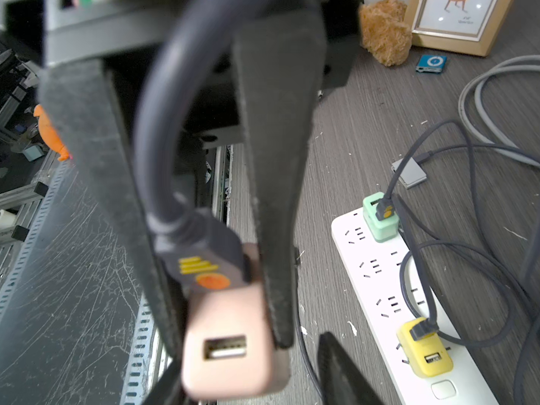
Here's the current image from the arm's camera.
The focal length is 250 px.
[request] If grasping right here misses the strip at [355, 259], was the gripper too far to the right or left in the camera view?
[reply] Left.
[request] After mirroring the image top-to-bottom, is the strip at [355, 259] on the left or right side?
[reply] Right.
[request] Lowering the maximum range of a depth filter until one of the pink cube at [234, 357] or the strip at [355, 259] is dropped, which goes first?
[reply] The strip.
